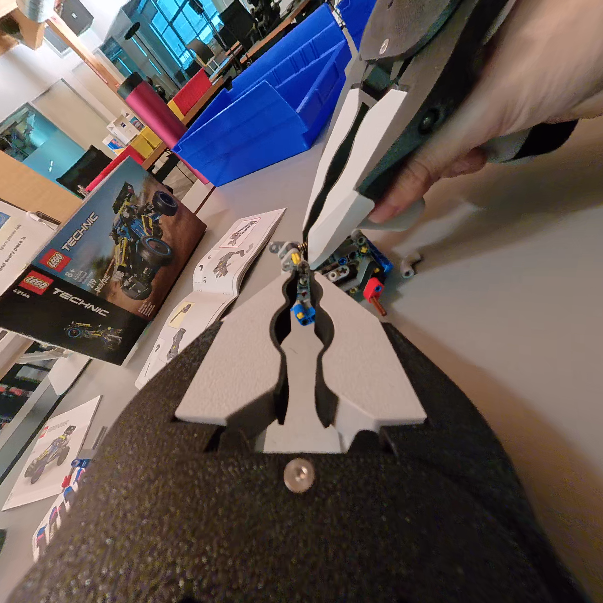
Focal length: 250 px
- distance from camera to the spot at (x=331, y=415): 7 centimeters
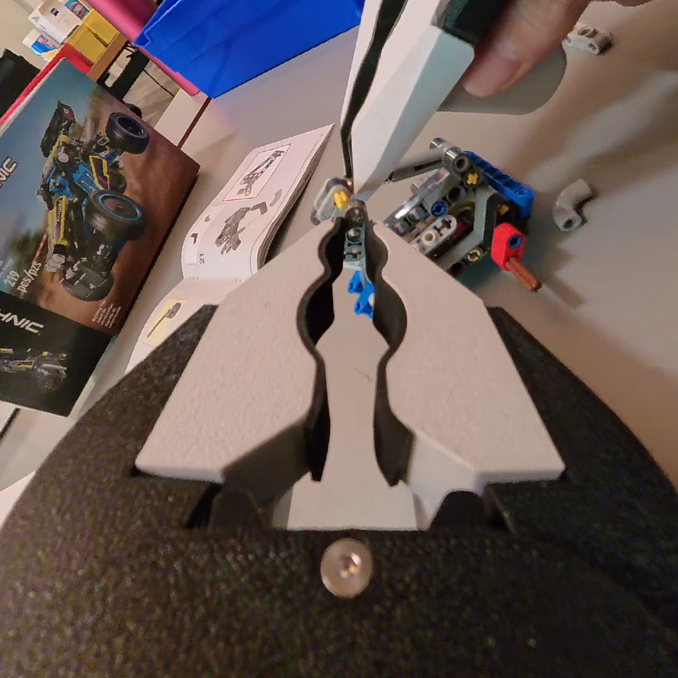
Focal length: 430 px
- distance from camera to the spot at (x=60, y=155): 33 centimeters
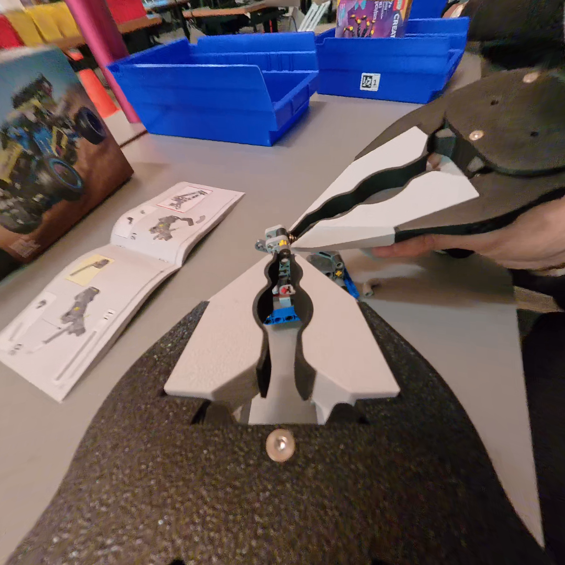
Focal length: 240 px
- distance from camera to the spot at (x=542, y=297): 21 centimeters
